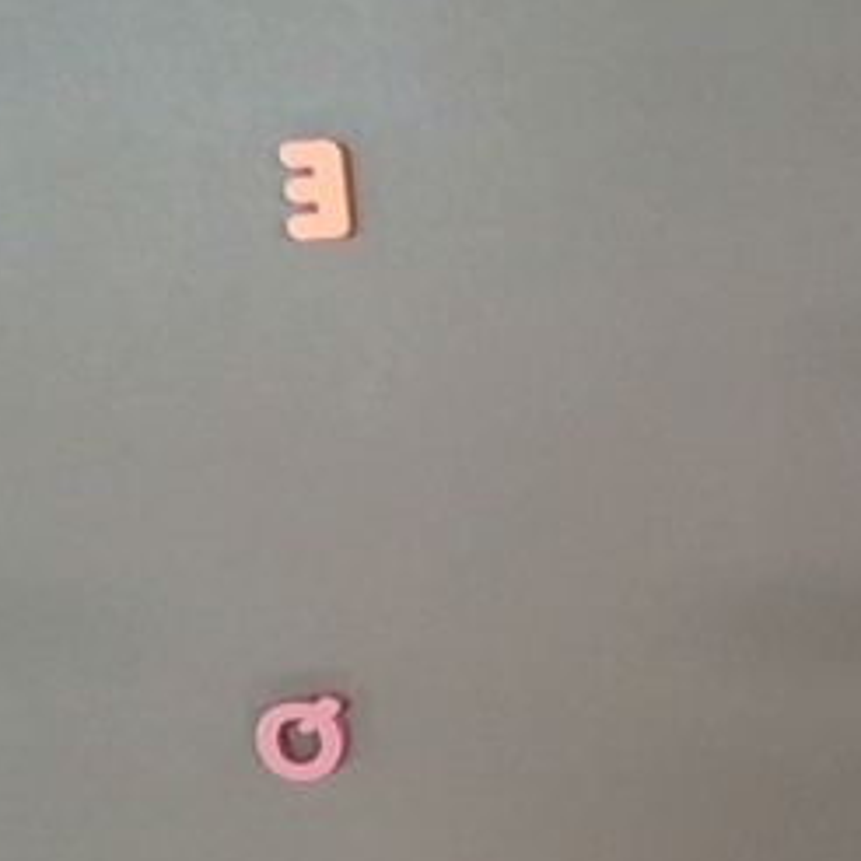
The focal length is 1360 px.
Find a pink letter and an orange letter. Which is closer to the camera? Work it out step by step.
Pink letter: at (306, 736), depth ≈ 52.0 cm
Orange letter: at (320, 194), depth ≈ 45.6 cm
Depths: 45.6 < 52.0
Closer to the camera: orange letter
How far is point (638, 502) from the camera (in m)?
0.49
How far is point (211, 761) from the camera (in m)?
0.53
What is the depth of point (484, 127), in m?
0.45
